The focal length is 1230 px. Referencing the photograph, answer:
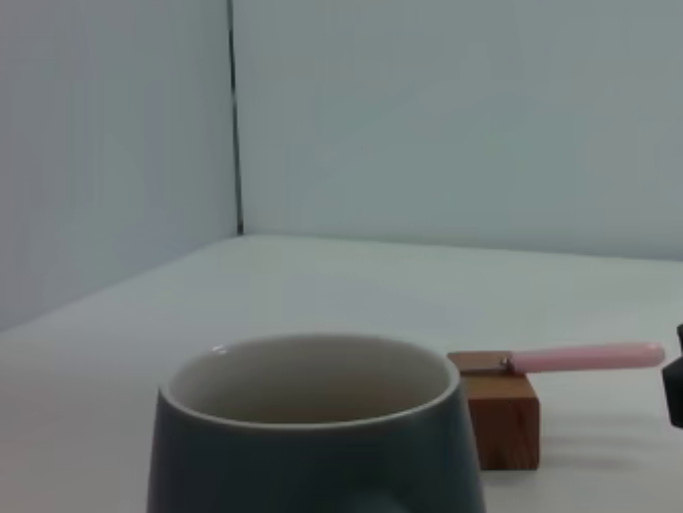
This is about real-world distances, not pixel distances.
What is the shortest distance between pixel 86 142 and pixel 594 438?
0.386 m

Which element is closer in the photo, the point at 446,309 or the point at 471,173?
the point at 446,309

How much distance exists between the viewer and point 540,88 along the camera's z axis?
828 mm

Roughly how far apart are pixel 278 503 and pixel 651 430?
27.8cm

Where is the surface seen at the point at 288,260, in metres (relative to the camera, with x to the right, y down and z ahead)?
(-0.036, 0.003, 0.853)

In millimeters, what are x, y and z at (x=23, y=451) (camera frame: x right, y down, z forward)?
(-136, 83, 530)

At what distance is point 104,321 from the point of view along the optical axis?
0.723 metres

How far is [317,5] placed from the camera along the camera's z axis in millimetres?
874

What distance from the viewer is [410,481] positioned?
29.4cm

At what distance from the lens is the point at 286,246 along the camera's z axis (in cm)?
89.6

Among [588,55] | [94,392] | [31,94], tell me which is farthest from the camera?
[588,55]

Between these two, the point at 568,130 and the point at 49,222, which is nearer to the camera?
the point at 49,222

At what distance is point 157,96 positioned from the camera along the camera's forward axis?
0.826 m

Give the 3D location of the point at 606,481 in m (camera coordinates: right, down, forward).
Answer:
(0.100, 0.085, 0.478)

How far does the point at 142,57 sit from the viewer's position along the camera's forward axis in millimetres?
807

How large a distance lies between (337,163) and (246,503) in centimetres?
62.0

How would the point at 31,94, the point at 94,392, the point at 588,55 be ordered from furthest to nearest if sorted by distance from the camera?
1. the point at 588,55
2. the point at 31,94
3. the point at 94,392

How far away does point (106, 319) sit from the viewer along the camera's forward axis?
72.7cm

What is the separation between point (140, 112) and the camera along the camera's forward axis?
2.659 ft

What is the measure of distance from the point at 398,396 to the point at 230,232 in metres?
0.596

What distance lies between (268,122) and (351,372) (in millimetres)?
572

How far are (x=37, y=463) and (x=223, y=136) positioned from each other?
1.420ft

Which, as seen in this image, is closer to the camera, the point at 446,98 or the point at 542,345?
the point at 542,345
